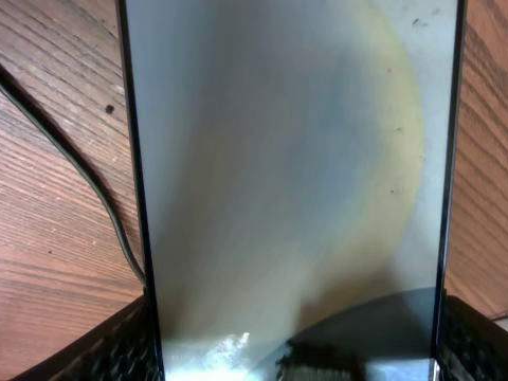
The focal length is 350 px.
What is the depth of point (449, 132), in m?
0.070
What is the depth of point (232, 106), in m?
0.066
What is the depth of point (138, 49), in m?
0.062
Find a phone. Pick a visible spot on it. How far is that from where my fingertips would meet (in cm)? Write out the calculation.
Where the fingertips would meet: pixel (297, 313), depth: about 9.5 cm
Phone: pixel (292, 94), depth: about 6.7 cm
Forward = object depth - fingertip depth = 6.7 - 9.5 = -2.8 cm
Right of the fingertips: about -0.1 cm
Down from the fingertips: about -5.2 cm
Distance = sqrt(forward^2 + right^2 + down^2) = sqrt((-2.8)^2 + (-0.1)^2 + (-5.2)^2) = 5.9 cm
